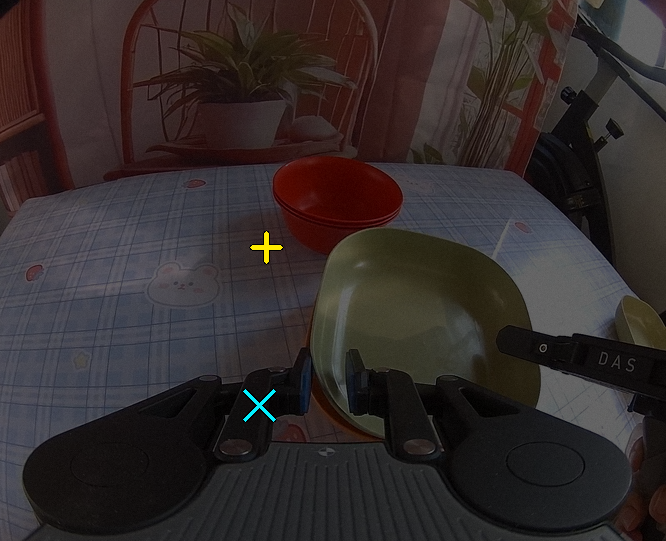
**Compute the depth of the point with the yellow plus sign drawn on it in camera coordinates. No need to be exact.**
29 cm

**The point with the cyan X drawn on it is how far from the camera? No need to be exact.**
8 cm

